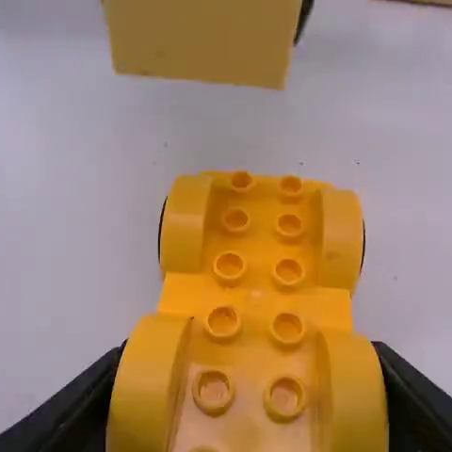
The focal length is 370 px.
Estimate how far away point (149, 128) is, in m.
0.18
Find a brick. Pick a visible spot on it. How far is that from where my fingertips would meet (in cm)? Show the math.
Where the fingertips would meet: pixel (250, 365), depth ≈ 9.5 cm
Brick: pixel (199, 43), depth ≈ 6.3 cm
Forward = object depth - fingertip depth = 6.3 - 9.5 = -3.2 cm
Right of the fingertips ≈ -0.9 cm
Down from the fingertips ≈ -6.7 cm
Distance = sqrt(forward^2 + right^2 + down^2) = sqrt((-3.2)^2 + (-0.9)^2 + (-6.7)^2) = 7.5 cm
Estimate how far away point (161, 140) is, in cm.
17.5
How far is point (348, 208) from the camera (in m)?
0.10
